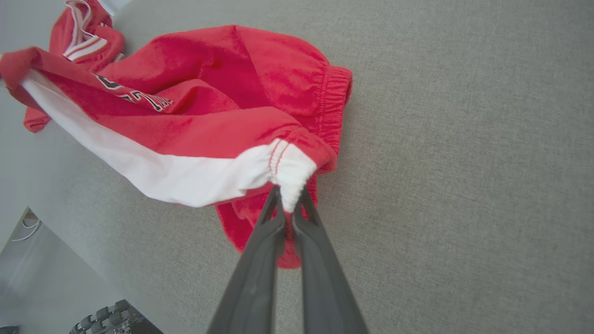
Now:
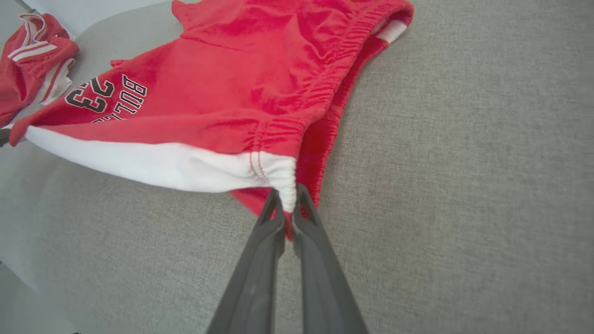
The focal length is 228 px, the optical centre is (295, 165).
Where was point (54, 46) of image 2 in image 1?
[105, 41]
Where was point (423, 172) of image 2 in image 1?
[477, 257]
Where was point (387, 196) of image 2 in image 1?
[441, 273]
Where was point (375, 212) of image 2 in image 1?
[429, 285]
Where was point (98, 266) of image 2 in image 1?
[172, 278]
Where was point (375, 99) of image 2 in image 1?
[440, 173]
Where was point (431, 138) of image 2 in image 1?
[489, 225]
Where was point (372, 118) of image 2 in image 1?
[436, 193]
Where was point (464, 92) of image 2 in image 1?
[527, 183]
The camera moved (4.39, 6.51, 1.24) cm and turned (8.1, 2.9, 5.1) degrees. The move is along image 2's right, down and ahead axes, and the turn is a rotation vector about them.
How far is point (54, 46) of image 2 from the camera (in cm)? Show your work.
Same point in image 1: (105, 41)
Lens distortion: too large to triangulate
Estimated depth ~ 30.9 cm
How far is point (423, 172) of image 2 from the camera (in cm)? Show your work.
Same point in image 1: (477, 257)
Lens distortion: small
Without the rotation = (477, 257) rotated by (-8.1, -2.9, -5.1) degrees = (478, 275)
Shift in y = 275 - 172 = 103 px
Pixels from centre = 275 - 165 = 110 px
Depth = (focal length * move down - pixels from centre * move ahead) / shift = (228 * 6.51 - 110 * 1.24) / 103 = (1484.28 - 136.4) / 103 = 1347.88 / 103 = 13.1 cm
